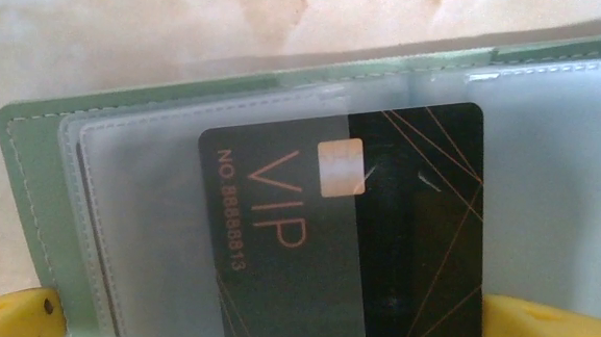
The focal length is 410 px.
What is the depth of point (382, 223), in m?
0.08
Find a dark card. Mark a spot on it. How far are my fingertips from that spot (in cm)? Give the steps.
Where the fingertips would meet: pixel (264, 311), depth ≈ 9.4 cm
Dark card: pixel (347, 216), depth ≈ 8.0 cm
Forward = object depth − fingertip depth = 8.0 − 9.4 = -1.4 cm
Right of the fingertips ≈ 1.6 cm
Down from the fingertips ≈ -2.4 cm
Straight-line distance = √(forward² + right² + down²) = √((-1.4)² + 1.6² + (-2.4)²) = 3.2 cm
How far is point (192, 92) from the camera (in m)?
0.08
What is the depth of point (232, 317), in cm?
8.6
